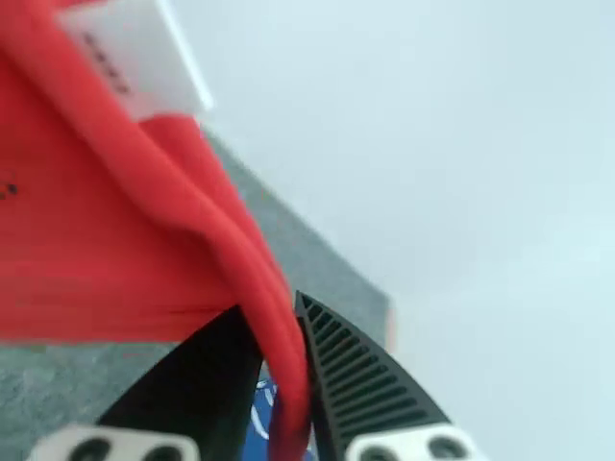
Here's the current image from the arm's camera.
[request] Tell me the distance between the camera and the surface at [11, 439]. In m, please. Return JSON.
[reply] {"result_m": 0.305}
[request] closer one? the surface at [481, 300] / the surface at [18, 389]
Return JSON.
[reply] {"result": "surface at [18, 389]"}
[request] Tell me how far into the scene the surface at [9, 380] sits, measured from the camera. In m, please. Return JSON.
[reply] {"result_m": 0.318}
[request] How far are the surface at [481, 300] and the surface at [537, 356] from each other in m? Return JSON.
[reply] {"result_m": 0.113}
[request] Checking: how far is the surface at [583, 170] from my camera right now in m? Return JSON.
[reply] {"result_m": 0.533}
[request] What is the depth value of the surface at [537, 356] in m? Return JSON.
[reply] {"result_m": 0.579}
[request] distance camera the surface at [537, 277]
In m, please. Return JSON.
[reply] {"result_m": 0.634}
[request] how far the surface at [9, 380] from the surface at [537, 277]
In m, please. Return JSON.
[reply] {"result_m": 0.634}
